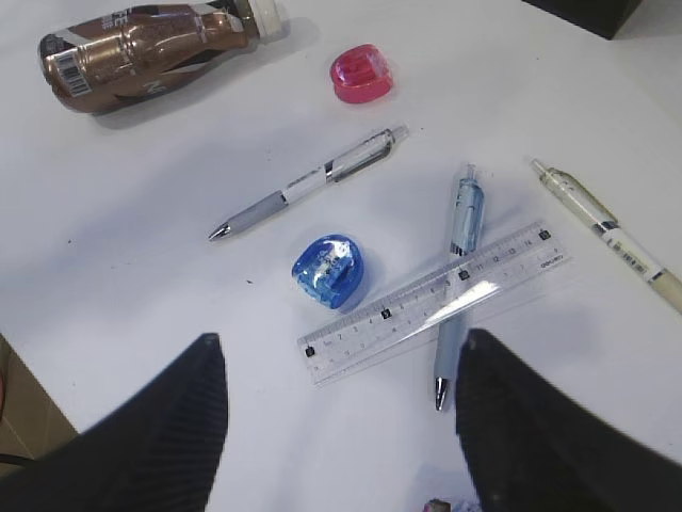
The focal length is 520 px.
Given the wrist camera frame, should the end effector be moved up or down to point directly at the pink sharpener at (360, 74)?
Up.
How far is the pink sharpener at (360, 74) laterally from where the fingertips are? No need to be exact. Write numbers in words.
Right: two centimetres.
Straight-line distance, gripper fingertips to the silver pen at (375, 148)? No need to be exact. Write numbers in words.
Twenty-four centimetres.
